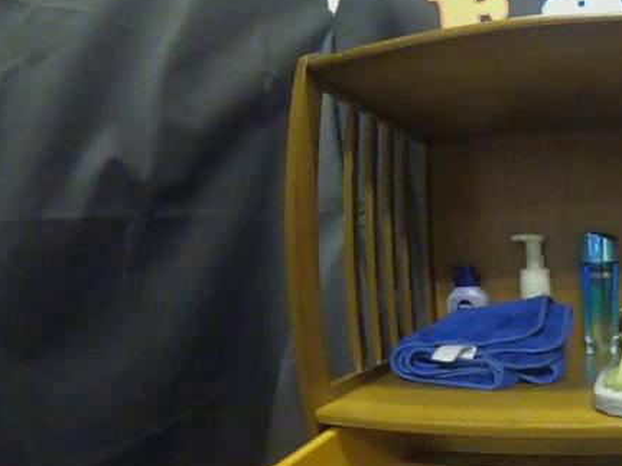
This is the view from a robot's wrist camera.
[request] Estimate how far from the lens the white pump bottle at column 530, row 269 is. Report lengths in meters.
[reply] 0.644 meters
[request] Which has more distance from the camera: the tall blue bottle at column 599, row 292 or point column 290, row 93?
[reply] point column 290, row 93
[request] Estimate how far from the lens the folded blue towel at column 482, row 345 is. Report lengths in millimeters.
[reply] 468 millimeters
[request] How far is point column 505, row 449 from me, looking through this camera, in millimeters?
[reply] 455 millimeters
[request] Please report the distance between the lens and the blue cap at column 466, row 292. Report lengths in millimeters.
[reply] 685 millimeters
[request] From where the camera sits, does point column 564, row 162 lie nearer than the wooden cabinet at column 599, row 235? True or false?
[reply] false
